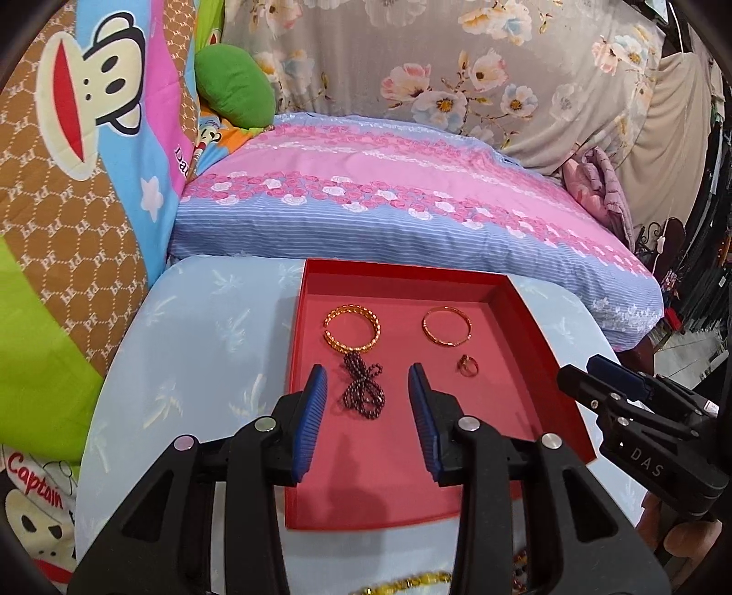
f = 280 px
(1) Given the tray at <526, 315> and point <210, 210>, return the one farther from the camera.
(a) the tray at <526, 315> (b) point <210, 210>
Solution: (b) point <210, 210>
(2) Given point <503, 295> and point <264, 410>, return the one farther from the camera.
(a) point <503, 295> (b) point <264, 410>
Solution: (a) point <503, 295>
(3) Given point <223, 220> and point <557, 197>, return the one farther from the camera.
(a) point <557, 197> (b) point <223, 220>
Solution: (a) point <557, 197>
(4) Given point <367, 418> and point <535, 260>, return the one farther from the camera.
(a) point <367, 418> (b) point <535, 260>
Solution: (b) point <535, 260>
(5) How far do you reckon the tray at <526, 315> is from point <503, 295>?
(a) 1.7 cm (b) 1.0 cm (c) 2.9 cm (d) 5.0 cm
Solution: (d) 5.0 cm
